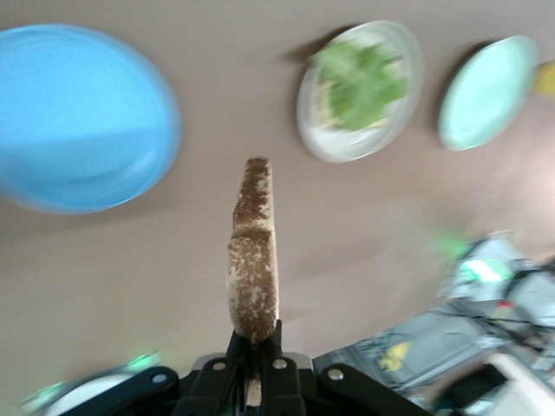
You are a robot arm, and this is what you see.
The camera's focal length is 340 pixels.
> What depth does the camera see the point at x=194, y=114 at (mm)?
424 mm.
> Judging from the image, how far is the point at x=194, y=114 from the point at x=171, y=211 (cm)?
14.3 cm.
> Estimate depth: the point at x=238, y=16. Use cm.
38.7 cm.
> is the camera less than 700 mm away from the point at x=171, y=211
Yes.
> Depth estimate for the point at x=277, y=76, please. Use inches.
17.5 in.
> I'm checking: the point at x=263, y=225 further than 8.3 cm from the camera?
Yes.
